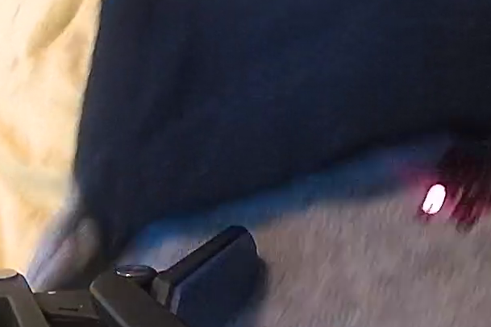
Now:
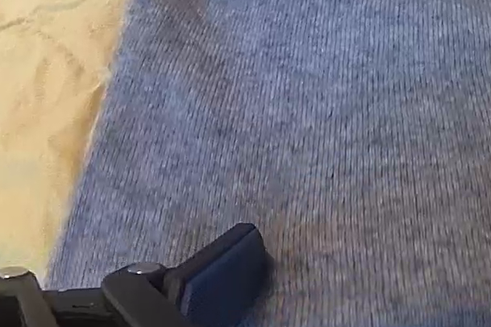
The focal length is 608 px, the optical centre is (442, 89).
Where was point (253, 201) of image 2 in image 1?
out of view
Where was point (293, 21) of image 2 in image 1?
out of view
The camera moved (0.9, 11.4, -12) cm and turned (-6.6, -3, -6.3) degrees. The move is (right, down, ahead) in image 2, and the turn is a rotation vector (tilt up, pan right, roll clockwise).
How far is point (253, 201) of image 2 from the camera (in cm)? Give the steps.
In image 1: out of view, so can't triangulate
Estimated depth ≈ 15.6 cm
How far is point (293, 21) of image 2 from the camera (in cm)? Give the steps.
In image 1: out of view, so can't triangulate
Estimated depth ≈ 20.8 cm
